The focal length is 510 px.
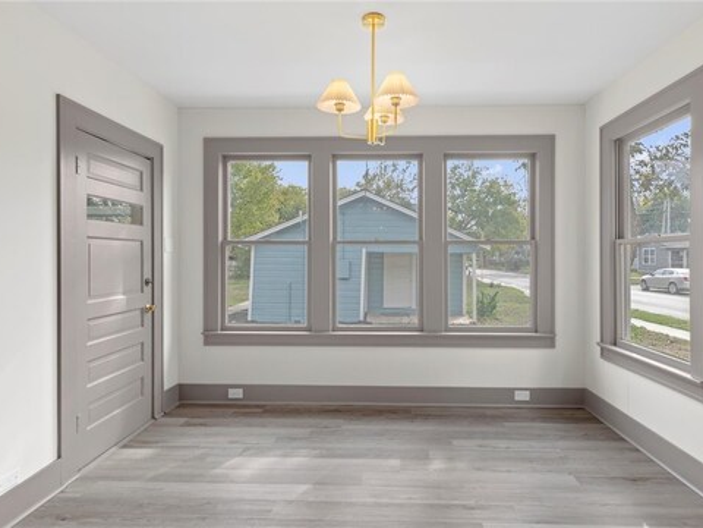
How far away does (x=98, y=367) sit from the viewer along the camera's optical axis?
339 cm

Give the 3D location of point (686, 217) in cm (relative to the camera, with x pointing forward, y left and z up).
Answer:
(300, -203, 28)

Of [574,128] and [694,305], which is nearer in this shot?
[694,305]

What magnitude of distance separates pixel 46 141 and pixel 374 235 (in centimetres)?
254

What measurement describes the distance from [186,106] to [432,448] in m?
3.42

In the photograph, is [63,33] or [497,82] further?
[497,82]

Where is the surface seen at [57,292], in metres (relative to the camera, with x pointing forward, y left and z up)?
(2.97, 1.65, -0.16)

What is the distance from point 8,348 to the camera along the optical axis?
8.59ft

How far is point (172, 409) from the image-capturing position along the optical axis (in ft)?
14.3

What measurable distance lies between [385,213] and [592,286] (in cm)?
184

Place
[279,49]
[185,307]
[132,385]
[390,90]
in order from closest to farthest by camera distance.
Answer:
[390,90], [279,49], [132,385], [185,307]

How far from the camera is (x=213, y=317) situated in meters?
4.55

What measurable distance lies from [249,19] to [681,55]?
251 centimetres

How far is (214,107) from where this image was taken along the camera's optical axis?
4498mm

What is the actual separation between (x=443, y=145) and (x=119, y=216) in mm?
2592

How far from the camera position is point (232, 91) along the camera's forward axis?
406cm

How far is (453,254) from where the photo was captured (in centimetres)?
448

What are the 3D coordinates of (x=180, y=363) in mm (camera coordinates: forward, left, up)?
(4580, 1495, -871)

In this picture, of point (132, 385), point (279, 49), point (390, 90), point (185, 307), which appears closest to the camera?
point (390, 90)

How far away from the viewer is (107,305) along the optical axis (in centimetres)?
347

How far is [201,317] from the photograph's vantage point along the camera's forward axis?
456 cm

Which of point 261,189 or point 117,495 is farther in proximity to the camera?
point 261,189

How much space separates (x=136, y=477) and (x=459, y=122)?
11.6 ft
